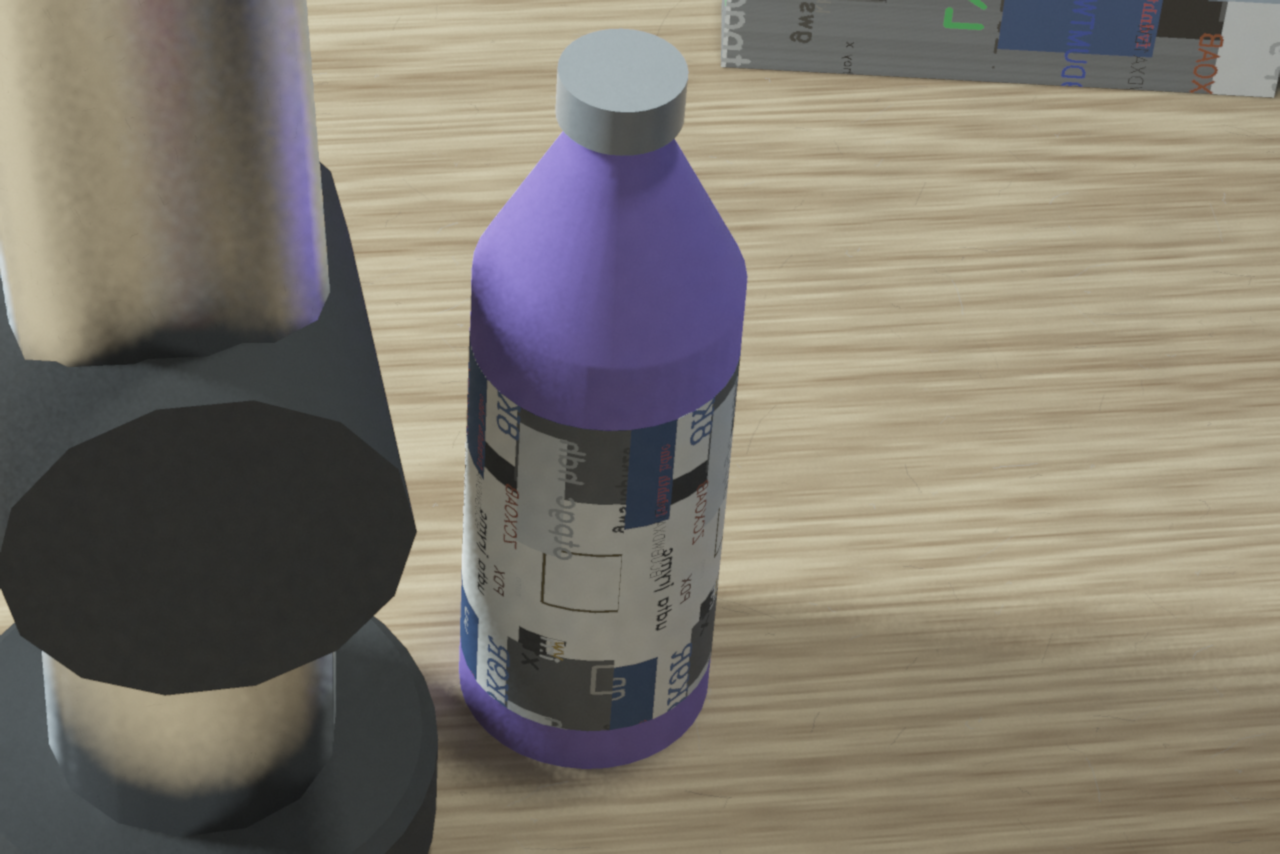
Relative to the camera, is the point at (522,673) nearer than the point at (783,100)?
yes
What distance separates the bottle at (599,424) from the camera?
Approximately 36.7 inches.
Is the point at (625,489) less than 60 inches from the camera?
yes
